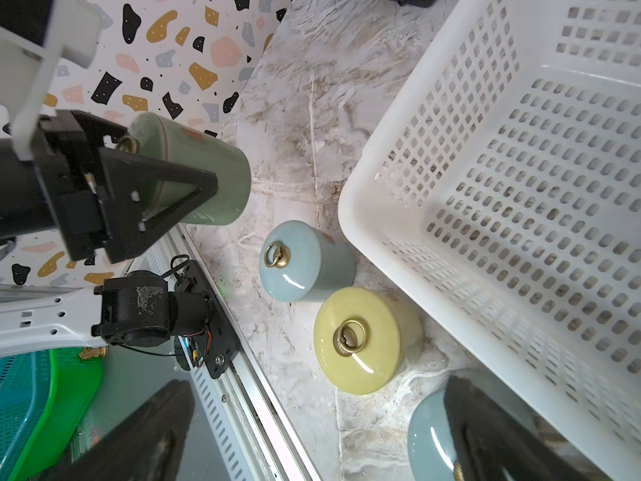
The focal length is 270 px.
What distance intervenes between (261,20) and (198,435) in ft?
2.335

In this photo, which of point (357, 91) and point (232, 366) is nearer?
point (357, 91)

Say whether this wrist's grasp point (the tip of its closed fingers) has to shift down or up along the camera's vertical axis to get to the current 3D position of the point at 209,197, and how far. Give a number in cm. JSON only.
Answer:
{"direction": "up", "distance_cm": 8.3}

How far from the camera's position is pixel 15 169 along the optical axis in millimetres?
151

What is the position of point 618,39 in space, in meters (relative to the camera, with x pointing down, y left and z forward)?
(-0.145, -0.230, 0.207)

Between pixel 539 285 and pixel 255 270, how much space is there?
0.343 metres

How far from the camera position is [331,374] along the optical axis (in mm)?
223

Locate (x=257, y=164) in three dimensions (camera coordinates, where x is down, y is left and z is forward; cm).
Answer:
(-12.3, 11.0, 46.5)

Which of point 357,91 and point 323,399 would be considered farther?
point 357,91

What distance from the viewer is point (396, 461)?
264 mm

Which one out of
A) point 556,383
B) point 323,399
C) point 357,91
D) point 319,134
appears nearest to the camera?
point 556,383

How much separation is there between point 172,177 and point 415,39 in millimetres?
337

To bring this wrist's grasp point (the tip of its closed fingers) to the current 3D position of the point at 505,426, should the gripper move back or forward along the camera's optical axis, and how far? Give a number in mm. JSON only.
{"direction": "back", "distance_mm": 25}

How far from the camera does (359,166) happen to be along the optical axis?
22.7cm

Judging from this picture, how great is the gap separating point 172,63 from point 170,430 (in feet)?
1.979

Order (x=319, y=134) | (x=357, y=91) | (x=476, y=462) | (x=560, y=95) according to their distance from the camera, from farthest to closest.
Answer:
(x=319, y=134)
(x=357, y=91)
(x=560, y=95)
(x=476, y=462)

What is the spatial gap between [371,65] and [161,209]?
1.072ft

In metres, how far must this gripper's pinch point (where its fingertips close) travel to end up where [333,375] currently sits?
0.136

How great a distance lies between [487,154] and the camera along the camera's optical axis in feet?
0.875

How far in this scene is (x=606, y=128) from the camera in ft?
0.740

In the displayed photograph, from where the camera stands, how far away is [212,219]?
24.9 cm

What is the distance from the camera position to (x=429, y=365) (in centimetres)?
26.4

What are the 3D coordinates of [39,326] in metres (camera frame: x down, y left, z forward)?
(0.089, 0.312, 0.297)

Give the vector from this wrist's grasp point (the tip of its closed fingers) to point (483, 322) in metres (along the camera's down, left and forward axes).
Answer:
(-0.001, -0.104, 0.078)

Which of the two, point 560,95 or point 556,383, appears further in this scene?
point 560,95

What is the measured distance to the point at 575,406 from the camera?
136 mm

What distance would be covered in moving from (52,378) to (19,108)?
0.614m
